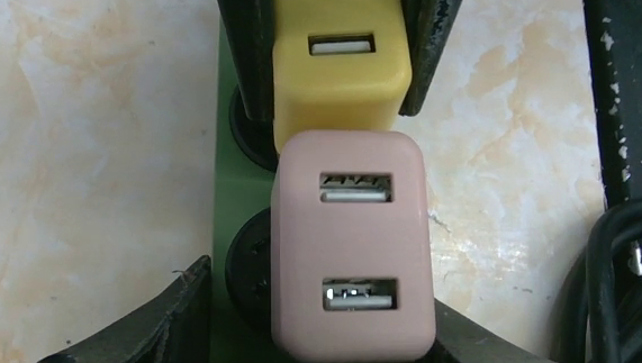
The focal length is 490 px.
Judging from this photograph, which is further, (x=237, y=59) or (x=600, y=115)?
(x=600, y=115)

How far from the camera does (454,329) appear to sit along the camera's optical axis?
0.092m

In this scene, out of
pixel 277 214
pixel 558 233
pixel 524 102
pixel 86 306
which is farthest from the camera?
pixel 524 102

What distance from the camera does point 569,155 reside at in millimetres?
196

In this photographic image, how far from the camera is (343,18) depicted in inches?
3.63

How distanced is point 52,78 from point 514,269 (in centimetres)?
19.7

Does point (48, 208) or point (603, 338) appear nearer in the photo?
point (603, 338)

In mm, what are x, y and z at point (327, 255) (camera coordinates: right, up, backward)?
(1, -12, -79)

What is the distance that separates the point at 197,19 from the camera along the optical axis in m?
0.214

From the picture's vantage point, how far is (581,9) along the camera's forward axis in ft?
0.744

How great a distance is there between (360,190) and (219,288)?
0.060m

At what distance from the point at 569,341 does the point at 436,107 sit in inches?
3.90

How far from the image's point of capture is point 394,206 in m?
0.082

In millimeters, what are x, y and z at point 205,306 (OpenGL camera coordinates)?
(-27, -30, -112)

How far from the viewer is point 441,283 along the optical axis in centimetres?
17.2

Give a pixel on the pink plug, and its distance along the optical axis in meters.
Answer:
[352,247], 0.080 meters

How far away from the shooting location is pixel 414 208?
0.272 feet

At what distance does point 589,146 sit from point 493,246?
61 millimetres
